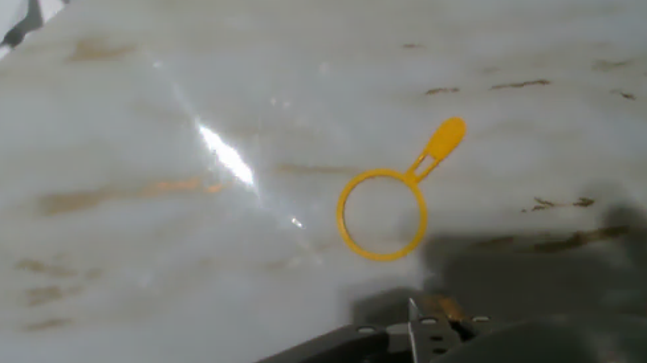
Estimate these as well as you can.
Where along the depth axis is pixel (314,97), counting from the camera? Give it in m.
about 0.397 metres
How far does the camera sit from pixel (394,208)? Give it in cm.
about 39.5 centimetres
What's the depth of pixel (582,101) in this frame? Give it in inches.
about 15.7 inches
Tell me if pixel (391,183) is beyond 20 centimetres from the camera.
yes
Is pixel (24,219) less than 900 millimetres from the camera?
yes
